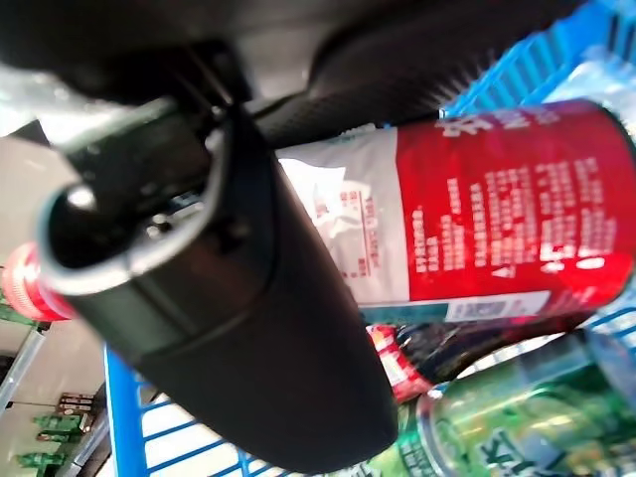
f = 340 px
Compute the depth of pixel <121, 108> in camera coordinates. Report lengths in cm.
I'd say 5.3cm.

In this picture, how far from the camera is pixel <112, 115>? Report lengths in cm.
Depth: 5.3cm.

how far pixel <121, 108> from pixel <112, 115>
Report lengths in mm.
Somewhere around 2mm.

